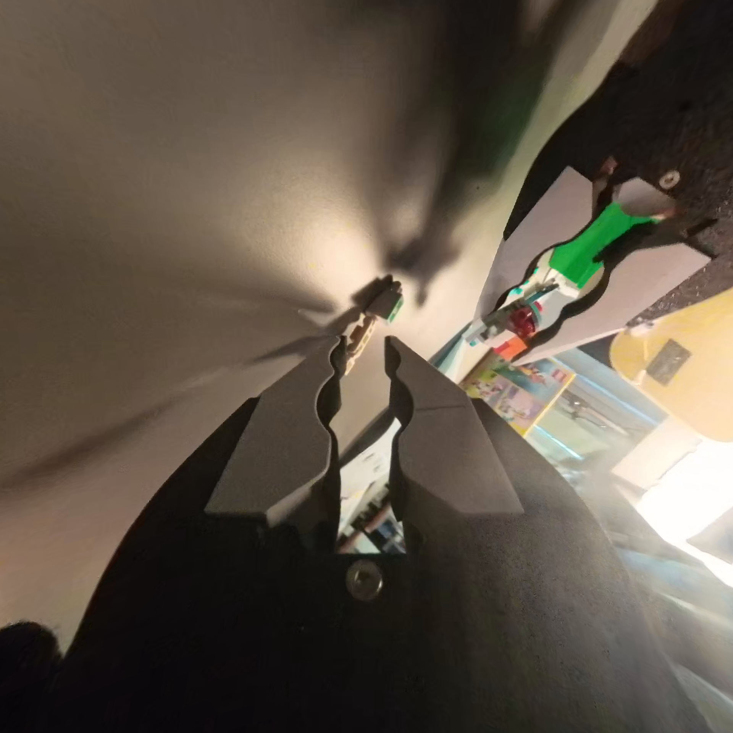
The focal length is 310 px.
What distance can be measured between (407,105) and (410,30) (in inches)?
0.65

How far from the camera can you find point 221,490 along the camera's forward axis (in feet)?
0.23

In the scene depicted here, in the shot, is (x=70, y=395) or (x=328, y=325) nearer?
(x=70, y=395)

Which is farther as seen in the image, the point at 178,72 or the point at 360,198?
the point at 360,198

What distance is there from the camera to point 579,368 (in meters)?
4.75

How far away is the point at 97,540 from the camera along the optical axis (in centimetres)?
11.7

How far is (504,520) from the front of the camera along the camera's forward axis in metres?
0.06

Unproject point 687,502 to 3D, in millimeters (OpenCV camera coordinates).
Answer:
(545, 230, 521)

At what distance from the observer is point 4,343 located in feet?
0.20

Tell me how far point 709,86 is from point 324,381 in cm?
16.2

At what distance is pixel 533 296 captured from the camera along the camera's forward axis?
186 mm

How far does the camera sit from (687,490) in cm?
56.4

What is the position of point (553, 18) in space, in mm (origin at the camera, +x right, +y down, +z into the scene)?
(75, -138, 123)

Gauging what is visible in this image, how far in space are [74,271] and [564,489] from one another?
114mm

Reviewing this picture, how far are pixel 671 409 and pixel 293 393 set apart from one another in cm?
64.2

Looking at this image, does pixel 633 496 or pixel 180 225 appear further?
pixel 633 496

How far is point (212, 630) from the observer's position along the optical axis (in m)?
0.04

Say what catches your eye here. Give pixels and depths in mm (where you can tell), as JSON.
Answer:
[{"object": "window", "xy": [674, 484]}, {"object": "grey table", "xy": [159, 198], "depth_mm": 65}]
